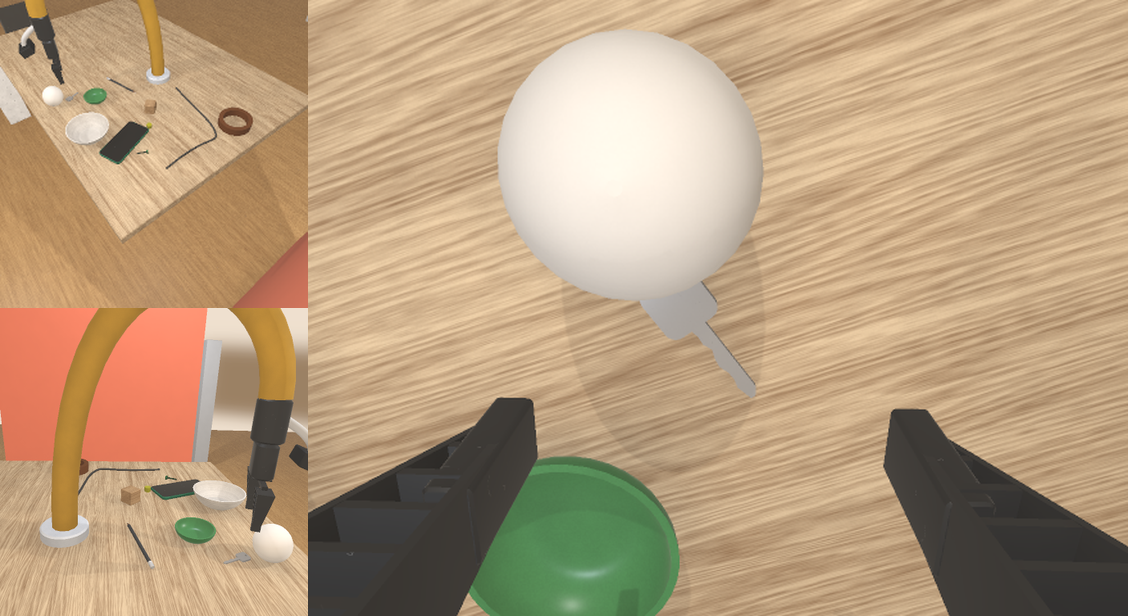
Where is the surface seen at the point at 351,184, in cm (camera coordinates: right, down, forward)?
(-11.7, -4.0, 17.9)

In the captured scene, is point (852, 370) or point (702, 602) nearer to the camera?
point (852, 370)

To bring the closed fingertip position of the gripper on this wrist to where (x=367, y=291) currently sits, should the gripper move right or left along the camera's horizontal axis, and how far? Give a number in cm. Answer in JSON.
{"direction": "left", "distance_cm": 11.8}

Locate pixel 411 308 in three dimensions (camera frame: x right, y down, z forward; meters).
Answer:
(-0.106, 0.000, 0.192)

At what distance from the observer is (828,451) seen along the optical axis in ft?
0.70

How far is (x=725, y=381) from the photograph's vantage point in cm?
20.3

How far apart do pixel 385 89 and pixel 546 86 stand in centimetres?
8.5

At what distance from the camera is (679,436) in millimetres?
210

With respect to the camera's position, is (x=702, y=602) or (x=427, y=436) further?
(x=702, y=602)

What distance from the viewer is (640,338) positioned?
19.7 cm

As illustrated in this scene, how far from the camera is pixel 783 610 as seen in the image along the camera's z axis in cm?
23.8

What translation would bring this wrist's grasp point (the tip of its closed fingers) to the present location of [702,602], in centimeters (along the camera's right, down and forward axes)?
(-0.6, 9.9, 12.5)

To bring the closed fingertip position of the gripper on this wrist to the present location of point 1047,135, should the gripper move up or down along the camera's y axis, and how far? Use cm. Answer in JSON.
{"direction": "up", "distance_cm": 8.0}

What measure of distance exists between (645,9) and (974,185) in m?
0.12

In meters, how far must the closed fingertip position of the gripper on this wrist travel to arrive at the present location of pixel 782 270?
0.09

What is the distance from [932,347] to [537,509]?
0.524 ft

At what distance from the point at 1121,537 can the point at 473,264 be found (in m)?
0.27

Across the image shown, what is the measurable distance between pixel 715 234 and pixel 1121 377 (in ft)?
0.56

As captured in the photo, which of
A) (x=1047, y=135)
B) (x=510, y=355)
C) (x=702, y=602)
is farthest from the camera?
(x=702, y=602)

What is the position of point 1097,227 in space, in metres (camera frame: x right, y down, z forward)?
(0.126, -0.027, 0.186)

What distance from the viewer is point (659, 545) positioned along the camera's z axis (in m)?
0.21

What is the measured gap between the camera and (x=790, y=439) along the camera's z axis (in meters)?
0.21

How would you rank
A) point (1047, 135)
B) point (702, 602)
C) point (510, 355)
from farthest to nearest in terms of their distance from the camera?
point (702, 602) > point (510, 355) > point (1047, 135)

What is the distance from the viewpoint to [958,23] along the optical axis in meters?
0.17

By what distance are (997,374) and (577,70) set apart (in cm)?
17.3

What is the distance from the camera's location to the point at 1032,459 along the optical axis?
0.705 ft
